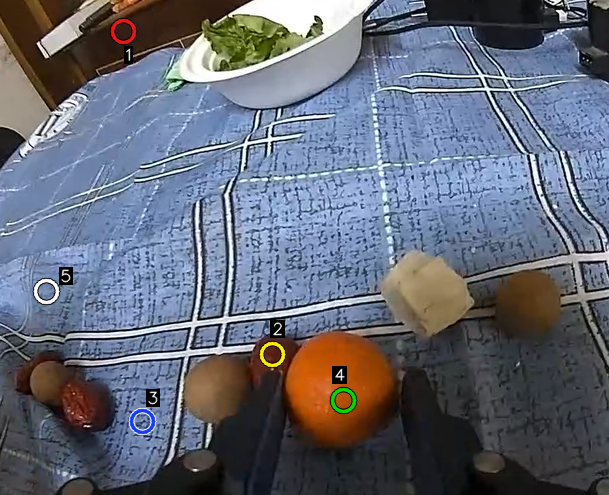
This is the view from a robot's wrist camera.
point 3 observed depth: 5.7 in.
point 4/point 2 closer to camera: Point 4.
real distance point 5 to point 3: 4.8 in.
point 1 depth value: 29.3 in.
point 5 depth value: 8.4 in.
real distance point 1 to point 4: 36.1 in.
